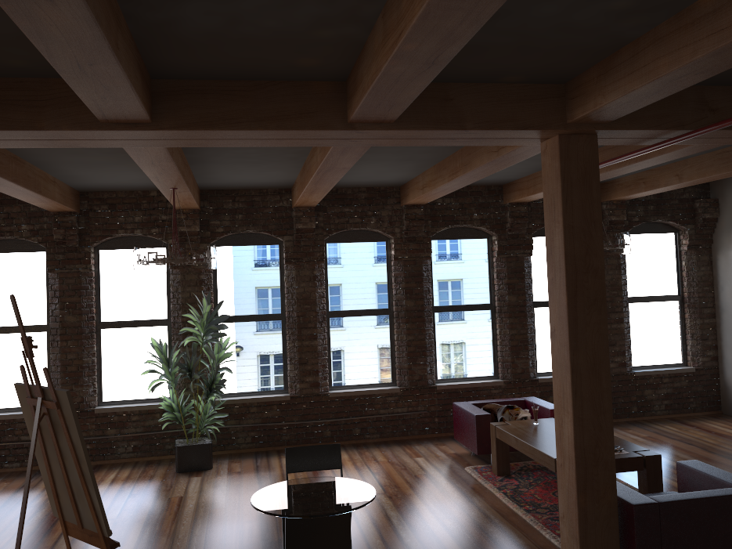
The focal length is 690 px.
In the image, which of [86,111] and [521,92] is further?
[521,92]

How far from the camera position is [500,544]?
5.59 metres

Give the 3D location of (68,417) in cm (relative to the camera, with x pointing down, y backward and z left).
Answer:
(85, -417, 178)

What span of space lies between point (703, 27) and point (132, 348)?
25.0 feet

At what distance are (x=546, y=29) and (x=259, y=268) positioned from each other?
6303mm

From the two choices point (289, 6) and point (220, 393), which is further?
point (220, 393)

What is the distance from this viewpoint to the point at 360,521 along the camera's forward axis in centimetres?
626

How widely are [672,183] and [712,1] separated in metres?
5.52

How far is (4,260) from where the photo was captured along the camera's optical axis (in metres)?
8.69

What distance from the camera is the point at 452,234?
9689 mm

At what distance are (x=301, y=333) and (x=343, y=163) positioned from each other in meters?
3.85

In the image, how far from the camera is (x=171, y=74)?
4033mm

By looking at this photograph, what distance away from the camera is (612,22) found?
3456mm

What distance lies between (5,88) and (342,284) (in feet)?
19.3

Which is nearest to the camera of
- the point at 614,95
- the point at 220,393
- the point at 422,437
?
the point at 614,95

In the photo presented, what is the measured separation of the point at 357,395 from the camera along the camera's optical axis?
30.4 feet

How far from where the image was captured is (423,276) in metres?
9.45

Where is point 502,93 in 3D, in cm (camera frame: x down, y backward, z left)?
(-118, -449, -89)

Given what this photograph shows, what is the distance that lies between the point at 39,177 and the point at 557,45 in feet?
17.5

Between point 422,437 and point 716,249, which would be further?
point 716,249

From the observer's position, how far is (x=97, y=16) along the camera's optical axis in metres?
2.53

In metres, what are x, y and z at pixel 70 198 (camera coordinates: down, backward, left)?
(-0.90, -8.18, 3.50)

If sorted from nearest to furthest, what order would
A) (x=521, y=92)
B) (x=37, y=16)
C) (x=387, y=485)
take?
1. (x=37, y=16)
2. (x=521, y=92)
3. (x=387, y=485)
